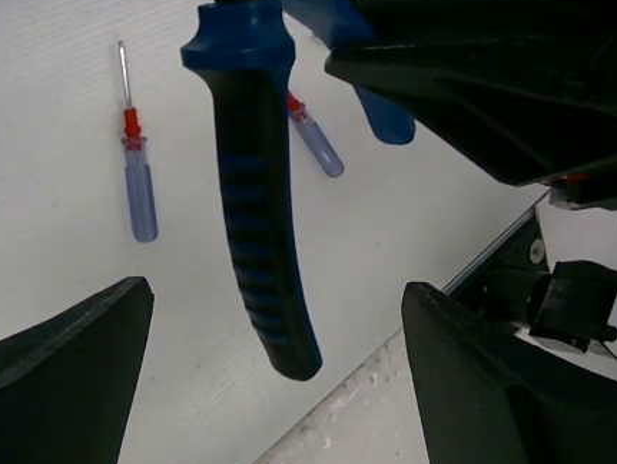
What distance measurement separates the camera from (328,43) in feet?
0.569

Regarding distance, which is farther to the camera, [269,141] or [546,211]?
[546,211]

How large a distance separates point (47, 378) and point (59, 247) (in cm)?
27.3

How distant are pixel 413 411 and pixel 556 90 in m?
0.480

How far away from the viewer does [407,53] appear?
16.0cm

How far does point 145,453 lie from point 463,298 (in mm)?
343

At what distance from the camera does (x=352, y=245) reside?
486mm

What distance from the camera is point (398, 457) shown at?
559 millimetres

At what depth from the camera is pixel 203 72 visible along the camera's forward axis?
0.121 m

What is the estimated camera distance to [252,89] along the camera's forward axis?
0.121m

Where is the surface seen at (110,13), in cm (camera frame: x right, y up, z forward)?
(-12.1, 13.4, 33.8)

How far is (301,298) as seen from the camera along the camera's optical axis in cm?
14.9

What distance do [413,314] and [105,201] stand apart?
10.27 inches

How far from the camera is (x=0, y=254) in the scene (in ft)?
1.048

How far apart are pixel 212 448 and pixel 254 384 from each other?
5.7cm

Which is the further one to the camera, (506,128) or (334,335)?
(334,335)

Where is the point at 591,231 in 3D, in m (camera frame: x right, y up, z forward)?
(0.371, 0.001, 0.735)

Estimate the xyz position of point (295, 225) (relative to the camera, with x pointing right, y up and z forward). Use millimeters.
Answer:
(-10, 5, 446)

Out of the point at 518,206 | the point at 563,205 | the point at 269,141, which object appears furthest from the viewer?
the point at 518,206

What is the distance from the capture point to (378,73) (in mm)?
169

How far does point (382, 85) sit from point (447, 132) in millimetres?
28

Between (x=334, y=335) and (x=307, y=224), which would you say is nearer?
(x=307, y=224)

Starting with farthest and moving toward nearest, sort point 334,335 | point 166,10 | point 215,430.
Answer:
point 334,335
point 215,430
point 166,10
